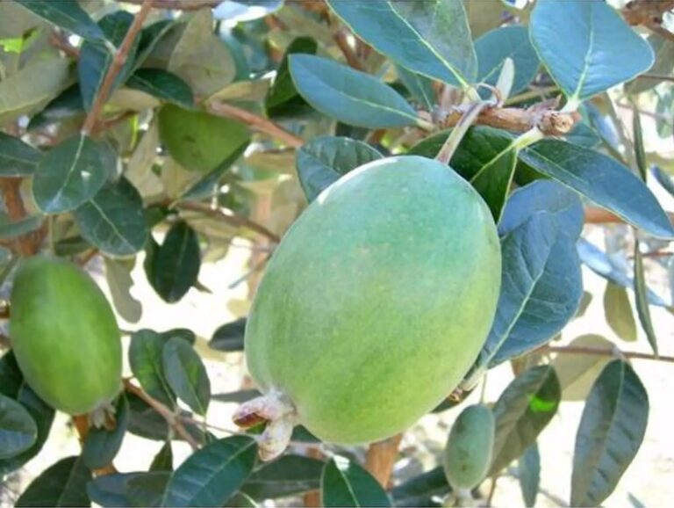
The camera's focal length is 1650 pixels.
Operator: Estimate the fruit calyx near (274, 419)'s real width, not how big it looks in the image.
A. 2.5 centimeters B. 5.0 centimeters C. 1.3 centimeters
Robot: C
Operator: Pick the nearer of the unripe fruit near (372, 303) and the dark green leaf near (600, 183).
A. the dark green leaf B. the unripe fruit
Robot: B
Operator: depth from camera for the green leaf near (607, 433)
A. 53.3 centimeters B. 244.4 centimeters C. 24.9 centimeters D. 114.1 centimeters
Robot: A
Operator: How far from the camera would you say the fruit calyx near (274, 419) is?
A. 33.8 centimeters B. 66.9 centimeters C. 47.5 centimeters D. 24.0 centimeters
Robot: A
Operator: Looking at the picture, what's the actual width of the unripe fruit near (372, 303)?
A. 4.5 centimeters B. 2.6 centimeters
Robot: A
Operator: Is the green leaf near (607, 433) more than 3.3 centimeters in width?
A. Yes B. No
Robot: B
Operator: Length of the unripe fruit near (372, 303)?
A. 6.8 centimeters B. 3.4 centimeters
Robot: A
